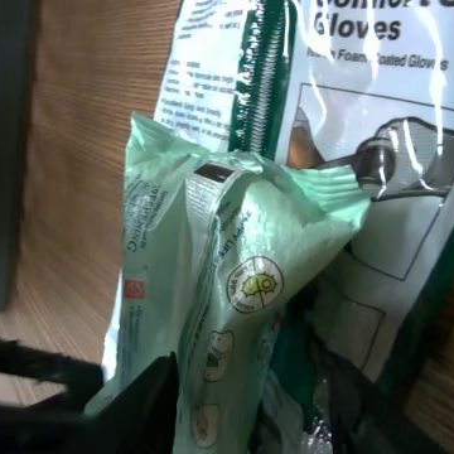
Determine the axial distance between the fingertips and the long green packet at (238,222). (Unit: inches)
around 0.3 in
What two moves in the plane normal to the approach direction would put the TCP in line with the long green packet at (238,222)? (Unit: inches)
0.1 in left, 1.4 in up
